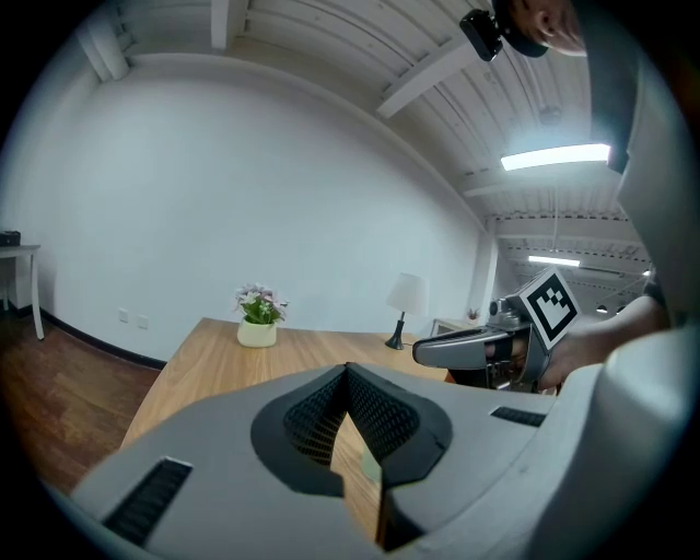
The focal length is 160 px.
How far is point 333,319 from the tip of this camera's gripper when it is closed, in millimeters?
1346

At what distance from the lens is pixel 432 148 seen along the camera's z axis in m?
1.55

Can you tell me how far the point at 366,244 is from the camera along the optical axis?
1.46 m

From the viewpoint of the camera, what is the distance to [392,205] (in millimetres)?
1528

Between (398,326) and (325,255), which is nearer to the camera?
(398,326)

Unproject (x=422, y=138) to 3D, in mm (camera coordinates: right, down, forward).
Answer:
(832, -1592, 1459)

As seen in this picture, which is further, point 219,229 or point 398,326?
point 219,229

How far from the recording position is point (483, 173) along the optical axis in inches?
65.27

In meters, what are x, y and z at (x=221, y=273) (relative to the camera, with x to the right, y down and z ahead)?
(-0.881, -0.023, 0.965)

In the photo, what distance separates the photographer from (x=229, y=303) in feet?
3.32

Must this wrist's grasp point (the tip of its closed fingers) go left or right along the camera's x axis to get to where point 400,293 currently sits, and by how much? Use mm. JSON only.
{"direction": "right", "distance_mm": 215}

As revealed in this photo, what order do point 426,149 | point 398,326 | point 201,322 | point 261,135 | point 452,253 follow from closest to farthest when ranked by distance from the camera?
point 201,322 → point 398,326 → point 261,135 → point 426,149 → point 452,253

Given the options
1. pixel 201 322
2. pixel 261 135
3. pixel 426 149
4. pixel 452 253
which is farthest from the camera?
pixel 452 253

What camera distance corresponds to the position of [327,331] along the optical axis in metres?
0.76

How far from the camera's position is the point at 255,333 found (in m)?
0.45

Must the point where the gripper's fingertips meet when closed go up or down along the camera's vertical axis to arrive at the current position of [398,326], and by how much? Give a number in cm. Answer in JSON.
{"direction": "down", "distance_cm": 18.5}

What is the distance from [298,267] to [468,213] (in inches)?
107.63

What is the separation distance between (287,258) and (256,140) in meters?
0.93

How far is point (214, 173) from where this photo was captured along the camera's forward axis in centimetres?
82.5

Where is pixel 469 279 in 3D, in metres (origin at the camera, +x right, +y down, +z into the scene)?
(2.140, 0.037, 2.564)

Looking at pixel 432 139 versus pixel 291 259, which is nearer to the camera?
pixel 291 259

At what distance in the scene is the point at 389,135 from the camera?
131.3 cm

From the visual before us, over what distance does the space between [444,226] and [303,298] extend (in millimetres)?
1979

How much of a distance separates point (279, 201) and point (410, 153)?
1476 mm

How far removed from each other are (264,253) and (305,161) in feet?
2.54

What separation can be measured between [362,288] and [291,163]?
3.914 ft

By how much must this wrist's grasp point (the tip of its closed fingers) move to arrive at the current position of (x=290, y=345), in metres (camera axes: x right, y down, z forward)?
(-0.216, 0.184, 0.424)
